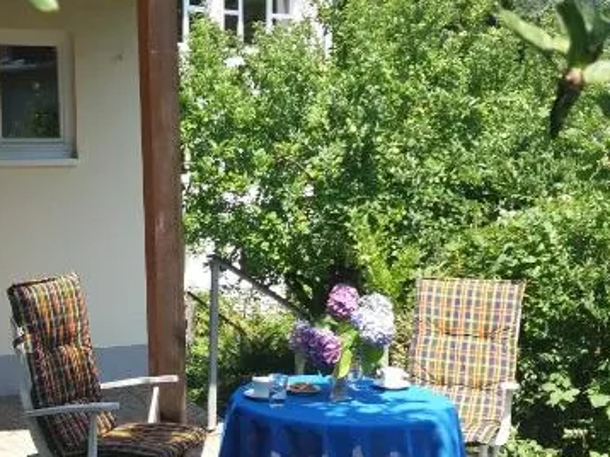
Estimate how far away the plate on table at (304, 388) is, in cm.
589.1
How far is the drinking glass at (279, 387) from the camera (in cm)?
567.6
